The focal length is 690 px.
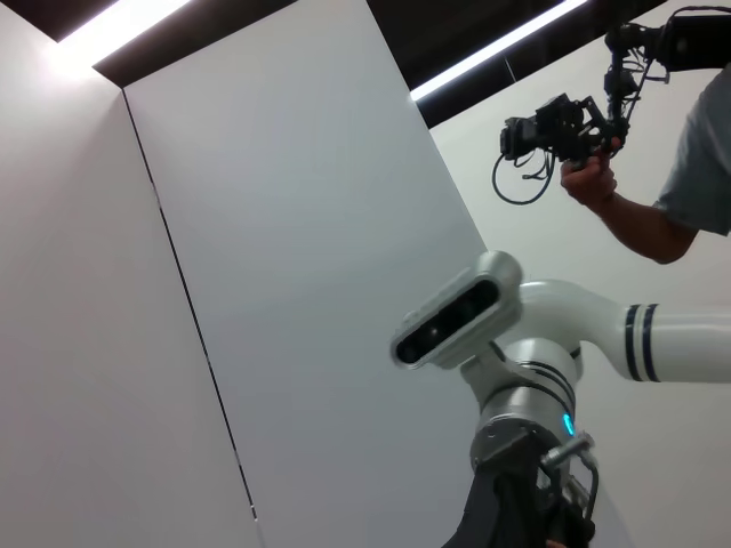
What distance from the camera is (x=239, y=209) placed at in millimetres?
1007

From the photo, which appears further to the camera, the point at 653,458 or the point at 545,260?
the point at 545,260

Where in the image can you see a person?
(704, 171)

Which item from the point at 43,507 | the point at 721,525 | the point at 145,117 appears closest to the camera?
the point at 43,507

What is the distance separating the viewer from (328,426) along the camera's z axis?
35.88 inches

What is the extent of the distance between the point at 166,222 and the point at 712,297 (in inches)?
86.37

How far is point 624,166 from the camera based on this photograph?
9.140 ft

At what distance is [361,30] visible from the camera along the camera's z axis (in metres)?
1.00

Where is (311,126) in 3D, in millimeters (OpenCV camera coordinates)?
(-67, -216, 997)

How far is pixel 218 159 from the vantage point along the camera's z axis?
1.03m

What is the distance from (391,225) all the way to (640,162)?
215.2 cm

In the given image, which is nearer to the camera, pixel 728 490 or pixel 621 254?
pixel 728 490

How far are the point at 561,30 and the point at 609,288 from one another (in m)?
2.35

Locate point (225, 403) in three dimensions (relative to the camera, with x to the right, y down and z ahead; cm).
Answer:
(-18.1, 17.4, 95.7)

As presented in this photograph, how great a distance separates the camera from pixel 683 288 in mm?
2605

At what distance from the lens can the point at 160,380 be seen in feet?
2.86

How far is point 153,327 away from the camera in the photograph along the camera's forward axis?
0.91 m

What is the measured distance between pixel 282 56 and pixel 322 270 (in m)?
0.33
